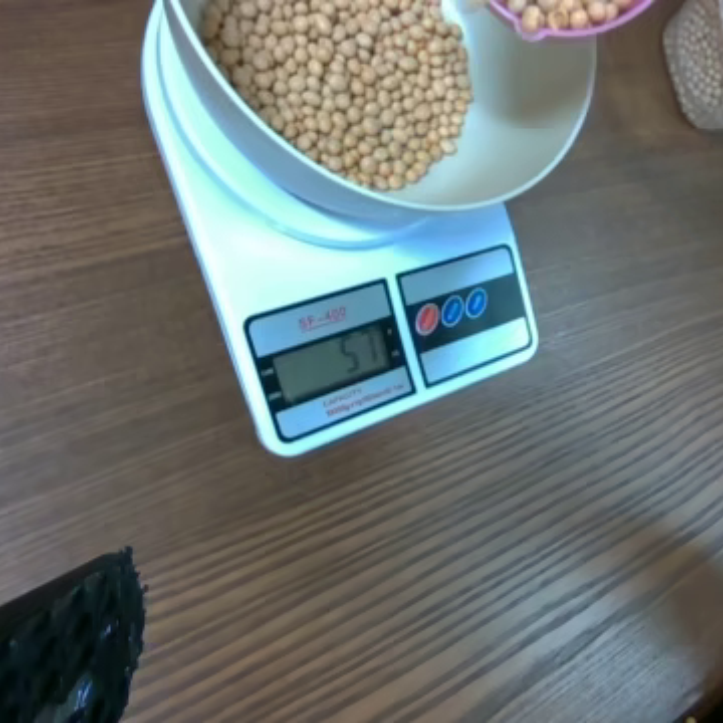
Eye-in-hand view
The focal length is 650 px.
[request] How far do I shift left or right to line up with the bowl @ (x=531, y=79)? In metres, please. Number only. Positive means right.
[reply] 0.031
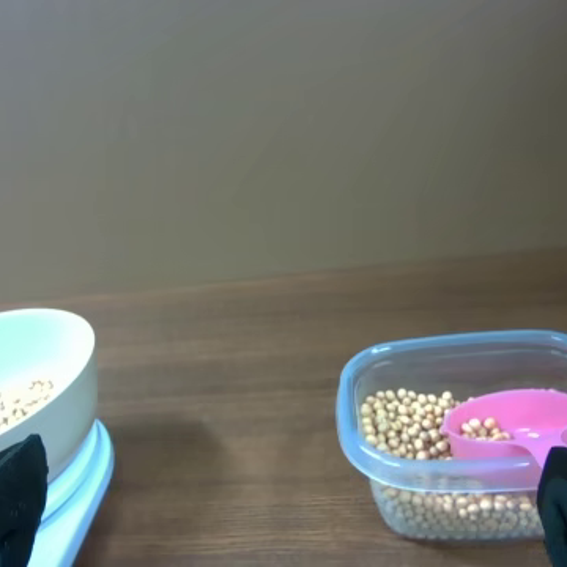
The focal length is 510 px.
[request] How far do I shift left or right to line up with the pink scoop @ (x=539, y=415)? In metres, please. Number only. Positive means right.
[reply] 0.145
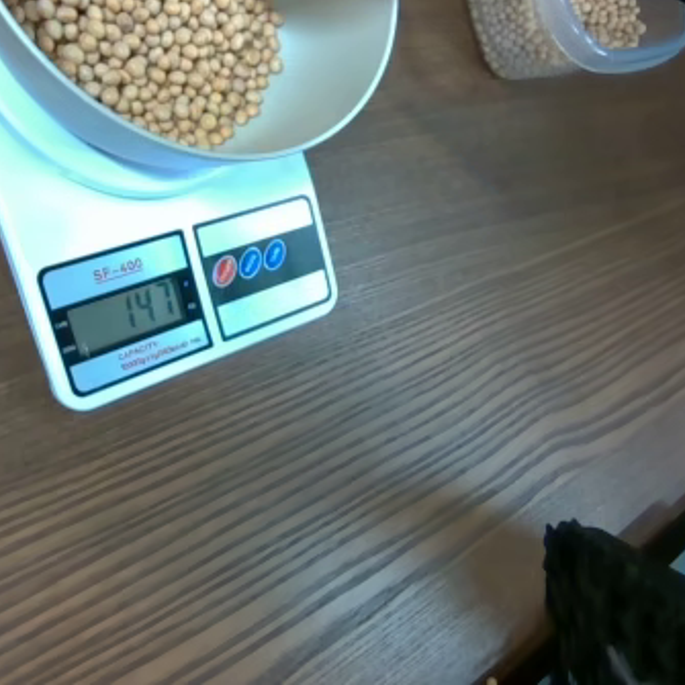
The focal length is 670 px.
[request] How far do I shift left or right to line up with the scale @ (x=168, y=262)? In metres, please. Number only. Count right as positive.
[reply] -0.038
